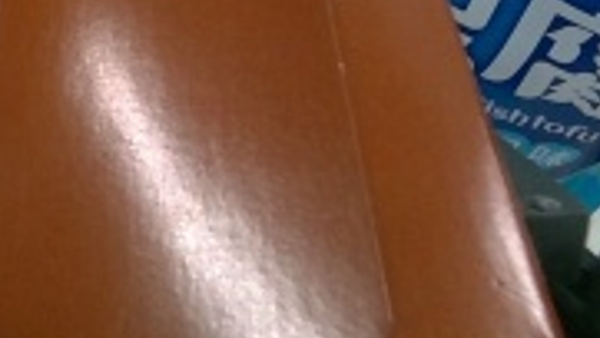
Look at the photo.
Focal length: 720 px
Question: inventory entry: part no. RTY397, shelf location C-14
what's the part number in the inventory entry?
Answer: RTY397

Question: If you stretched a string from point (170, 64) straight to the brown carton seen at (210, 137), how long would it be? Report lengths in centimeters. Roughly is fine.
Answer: Around 1 cm

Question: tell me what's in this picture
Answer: a smooth orange-brown surface fills most of the view, with part of a blue package with white lettering and something dark behind it on the right.

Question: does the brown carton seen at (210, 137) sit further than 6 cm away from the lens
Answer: Yes

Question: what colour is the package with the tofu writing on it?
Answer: it's blue with white lettering.

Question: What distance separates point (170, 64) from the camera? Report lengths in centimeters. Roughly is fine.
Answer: Around 8 cm

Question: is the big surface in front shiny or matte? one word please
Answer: shiny

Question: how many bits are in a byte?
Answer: eight bits

